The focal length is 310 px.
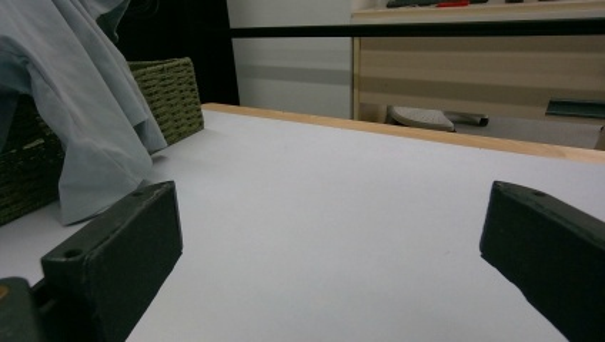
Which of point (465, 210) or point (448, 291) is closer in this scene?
point (448, 291)

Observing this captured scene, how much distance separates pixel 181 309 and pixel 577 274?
0.734 ft

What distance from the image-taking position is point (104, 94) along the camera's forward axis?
0.343m

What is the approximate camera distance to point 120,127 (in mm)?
350

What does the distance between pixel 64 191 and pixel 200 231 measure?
152mm

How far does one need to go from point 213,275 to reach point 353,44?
1.440 m

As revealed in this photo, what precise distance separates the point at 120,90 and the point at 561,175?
0.513 m

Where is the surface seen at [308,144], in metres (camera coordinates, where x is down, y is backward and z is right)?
(-0.038, -0.456, 0.010)

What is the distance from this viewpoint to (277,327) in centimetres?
20.3

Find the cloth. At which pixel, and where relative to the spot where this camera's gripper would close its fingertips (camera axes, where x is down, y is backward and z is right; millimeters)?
(79, 100), offset (-81, -213, -245)

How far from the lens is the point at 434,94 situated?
1.403m

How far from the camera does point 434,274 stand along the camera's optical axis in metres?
0.232

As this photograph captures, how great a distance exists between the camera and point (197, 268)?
253mm

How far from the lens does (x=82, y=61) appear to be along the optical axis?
1.085 ft

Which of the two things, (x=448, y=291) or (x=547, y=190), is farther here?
(x=547, y=190)

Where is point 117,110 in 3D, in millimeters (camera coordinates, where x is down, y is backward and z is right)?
(-69, -351, -210)

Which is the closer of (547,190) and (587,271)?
(587,271)

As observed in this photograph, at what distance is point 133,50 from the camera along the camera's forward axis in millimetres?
1344
